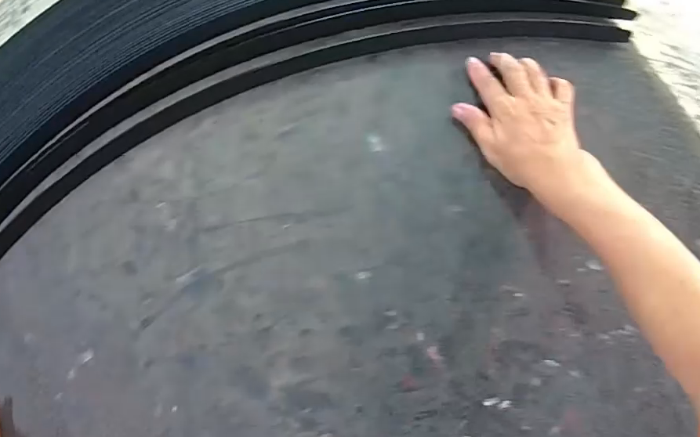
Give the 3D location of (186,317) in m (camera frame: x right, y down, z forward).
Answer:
(-0.155, 0.088, 0.426)

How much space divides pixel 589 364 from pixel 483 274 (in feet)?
0.451

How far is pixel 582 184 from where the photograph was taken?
36.6cm

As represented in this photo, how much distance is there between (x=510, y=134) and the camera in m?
0.417

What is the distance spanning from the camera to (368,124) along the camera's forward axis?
1.558ft

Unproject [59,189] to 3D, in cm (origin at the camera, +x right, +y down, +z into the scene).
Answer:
(-31.6, -3.5, 45.2)

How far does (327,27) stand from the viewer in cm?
48.3

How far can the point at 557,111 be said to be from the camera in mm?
429

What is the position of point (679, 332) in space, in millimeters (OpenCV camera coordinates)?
(231, 80, 277)

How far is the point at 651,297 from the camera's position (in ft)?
0.997

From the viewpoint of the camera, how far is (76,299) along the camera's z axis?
16.95 inches

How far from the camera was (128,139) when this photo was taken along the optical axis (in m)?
0.467

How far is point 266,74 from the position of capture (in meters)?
0.484
